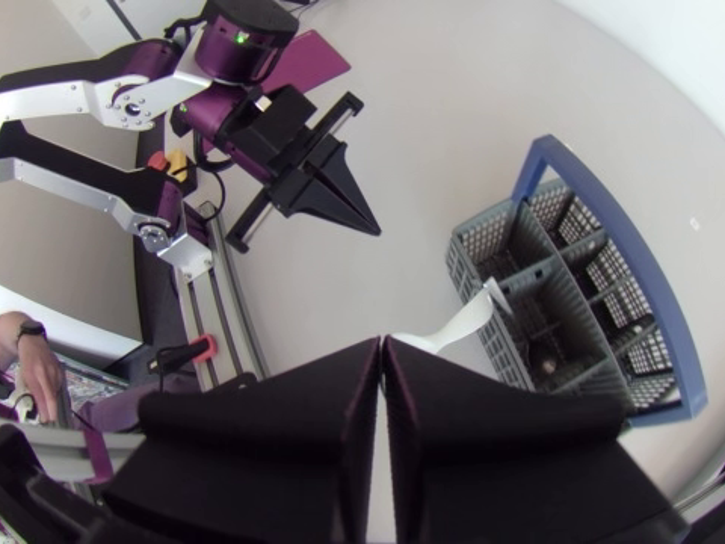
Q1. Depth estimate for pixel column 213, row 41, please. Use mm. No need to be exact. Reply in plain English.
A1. 187 millimeters.

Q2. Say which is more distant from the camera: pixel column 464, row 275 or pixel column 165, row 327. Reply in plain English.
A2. Pixel column 165, row 327, I'd say.

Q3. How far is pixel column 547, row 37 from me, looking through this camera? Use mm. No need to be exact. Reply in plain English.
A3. It's 503 millimeters away.

